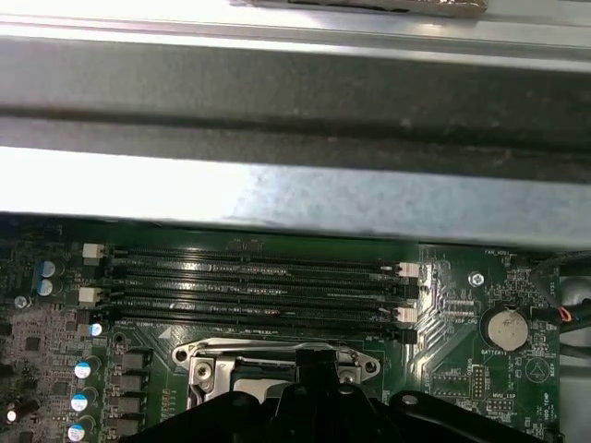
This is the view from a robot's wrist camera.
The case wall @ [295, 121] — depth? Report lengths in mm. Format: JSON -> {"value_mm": 38}
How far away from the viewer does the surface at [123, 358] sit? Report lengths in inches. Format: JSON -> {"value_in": 6.8}
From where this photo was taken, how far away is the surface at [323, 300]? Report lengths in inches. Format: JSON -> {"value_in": 7.2}
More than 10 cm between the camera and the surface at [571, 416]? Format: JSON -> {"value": true}
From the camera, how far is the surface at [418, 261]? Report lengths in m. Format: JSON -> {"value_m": 0.186}
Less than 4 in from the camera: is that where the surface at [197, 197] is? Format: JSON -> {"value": true}
